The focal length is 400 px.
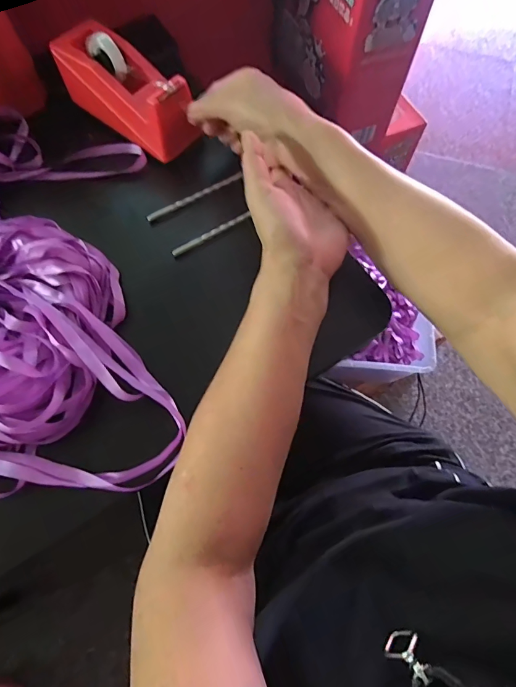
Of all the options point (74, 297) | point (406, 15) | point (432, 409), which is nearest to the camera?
point (74, 297)

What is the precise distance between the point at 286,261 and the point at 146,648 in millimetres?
259

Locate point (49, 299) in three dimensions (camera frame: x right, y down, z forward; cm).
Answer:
(-17.2, -3.7, 33.1)

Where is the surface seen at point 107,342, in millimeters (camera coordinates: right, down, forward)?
(-123, -1, 327)

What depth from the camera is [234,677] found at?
21.1 centimetres

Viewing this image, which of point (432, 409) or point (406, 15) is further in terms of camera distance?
point (432, 409)

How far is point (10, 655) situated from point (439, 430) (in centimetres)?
118.2

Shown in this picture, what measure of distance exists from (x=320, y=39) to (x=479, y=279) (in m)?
0.448

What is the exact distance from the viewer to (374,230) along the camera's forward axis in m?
0.327

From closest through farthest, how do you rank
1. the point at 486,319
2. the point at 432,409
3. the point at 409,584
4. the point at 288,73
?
the point at 409,584
the point at 486,319
the point at 288,73
the point at 432,409

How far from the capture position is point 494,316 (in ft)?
0.958

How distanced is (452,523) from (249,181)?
0.292m

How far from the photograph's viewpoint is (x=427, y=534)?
11.03 inches

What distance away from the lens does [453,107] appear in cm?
163.5

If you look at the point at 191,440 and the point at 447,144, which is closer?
the point at 191,440

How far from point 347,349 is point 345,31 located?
1.271ft

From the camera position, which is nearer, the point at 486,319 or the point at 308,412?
the point at 486,319

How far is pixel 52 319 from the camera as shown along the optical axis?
31.9 cm

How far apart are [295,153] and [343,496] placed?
0.359 metres

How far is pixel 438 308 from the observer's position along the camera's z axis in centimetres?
32.4

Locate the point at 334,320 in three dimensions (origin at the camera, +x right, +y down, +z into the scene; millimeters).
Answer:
(99, -29, 521)

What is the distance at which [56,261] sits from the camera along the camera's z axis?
1.117 ft

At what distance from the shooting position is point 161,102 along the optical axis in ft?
1.230
